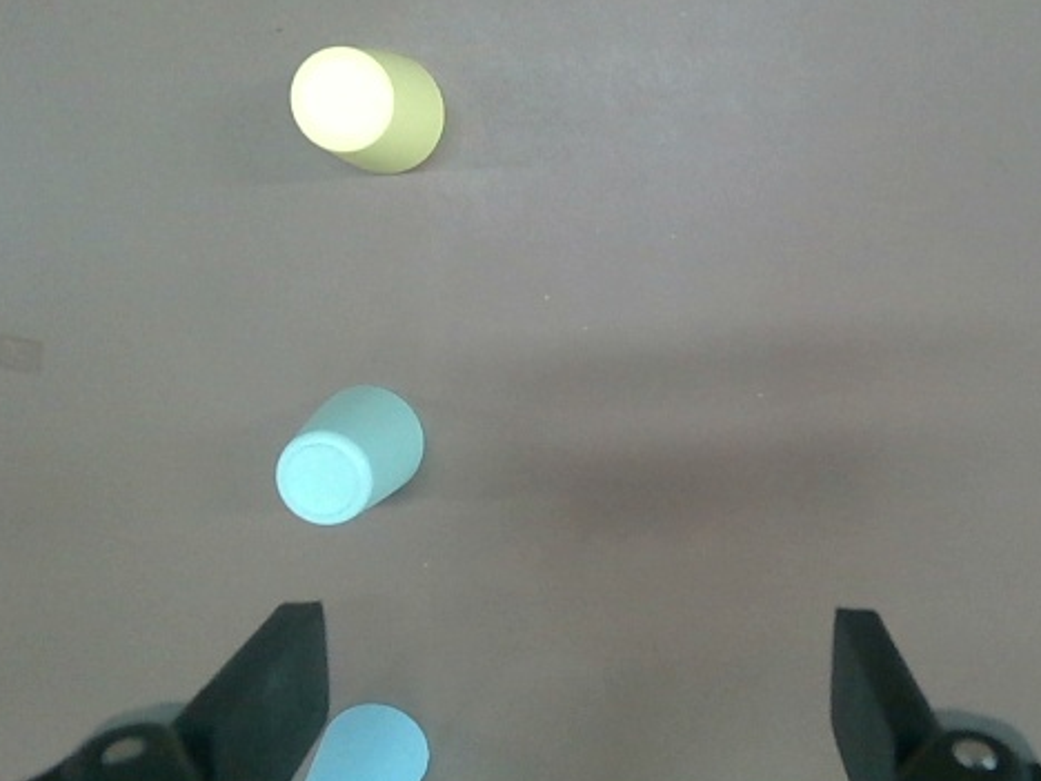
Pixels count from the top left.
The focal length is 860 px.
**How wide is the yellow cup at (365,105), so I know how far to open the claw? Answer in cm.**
6.3 cm

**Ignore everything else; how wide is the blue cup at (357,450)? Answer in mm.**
64 mm

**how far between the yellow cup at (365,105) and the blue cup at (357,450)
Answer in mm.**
194 mm

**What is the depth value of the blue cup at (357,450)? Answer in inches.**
19.5 in

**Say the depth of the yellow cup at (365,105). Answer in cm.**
46.5 cm

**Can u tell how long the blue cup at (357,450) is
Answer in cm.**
9.6 cm

